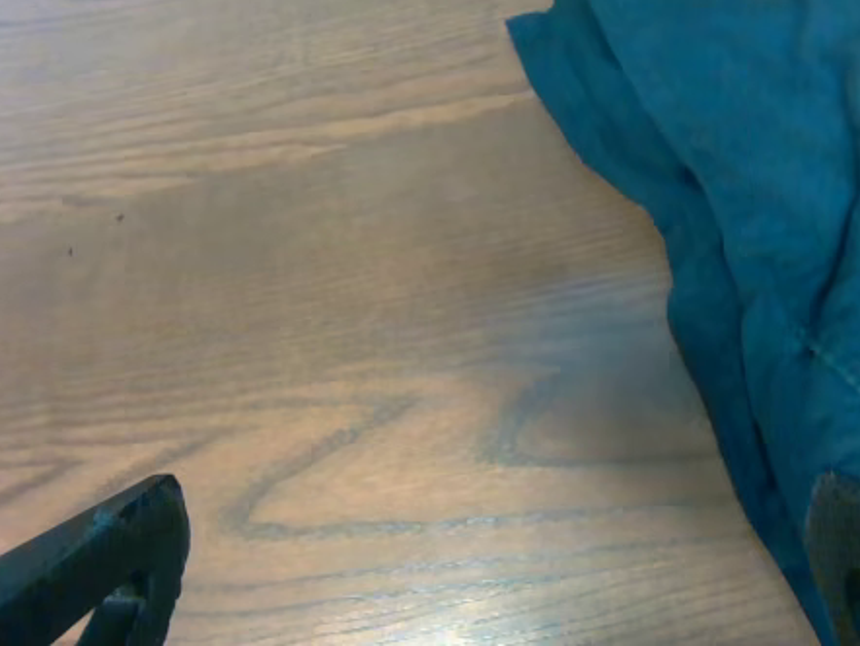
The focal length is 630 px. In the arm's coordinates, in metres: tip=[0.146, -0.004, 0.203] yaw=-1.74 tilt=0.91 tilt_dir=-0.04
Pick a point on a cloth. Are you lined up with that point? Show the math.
Cloth: at (841, 102)
Where the gripper would land, going straight down: (571, 585)
Offset right in the picture ≈ 0.161 m
Offset up in the picture ≈ 0.241 m
Picture right, in the arm's axes = (cos(yaw), sin(yaw)) = (cos(-1.74), sin(-1.74)) = (-0.168, -0.986)
Picture up, in the arm's axes = (-sin(yaw), cos(yaw)) = (0.986, -0.168)
Move = offset right × picture right + offset up × picture up = 0.161 × (-0.168, -0.986) + 0.241 × (0.986, -0.168) = (0.211, -0.199) m
Goal = tip + move = (0.146, -0.004) + (0.211, -0.199) = (0.357, -0.203) m
Distance to move = √(0.211² + (-0.199)²) = 0.290 m
Lined up (within 0.02 m)? 0.290 ≥ 0.02, so no
